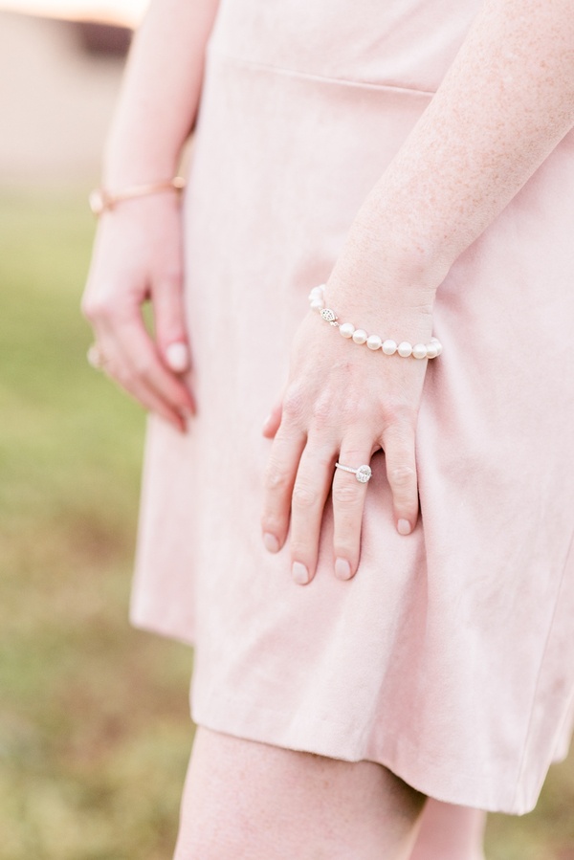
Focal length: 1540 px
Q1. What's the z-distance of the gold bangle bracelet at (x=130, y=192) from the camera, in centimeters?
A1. around 96.7cm

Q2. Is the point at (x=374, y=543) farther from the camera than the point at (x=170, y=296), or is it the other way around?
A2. the point at (x=170, y=296)

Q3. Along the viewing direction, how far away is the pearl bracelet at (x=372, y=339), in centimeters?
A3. around 75.6cm

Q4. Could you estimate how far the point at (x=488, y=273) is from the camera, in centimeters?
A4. around 77.4cm

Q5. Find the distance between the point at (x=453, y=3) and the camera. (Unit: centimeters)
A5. around 78.2cm

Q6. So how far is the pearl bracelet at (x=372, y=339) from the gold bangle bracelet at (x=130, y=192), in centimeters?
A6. around 27.4cm

